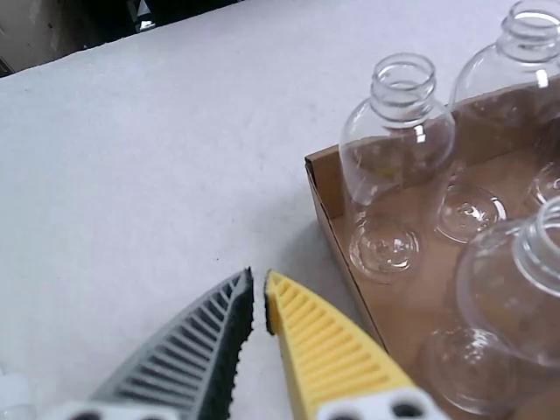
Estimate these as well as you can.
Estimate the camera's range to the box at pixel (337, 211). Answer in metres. 0.228 m
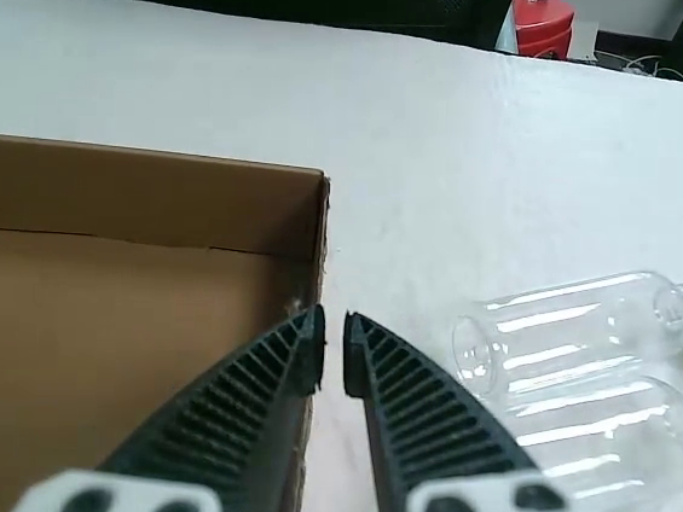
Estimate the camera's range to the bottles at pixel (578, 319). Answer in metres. 0.257 m
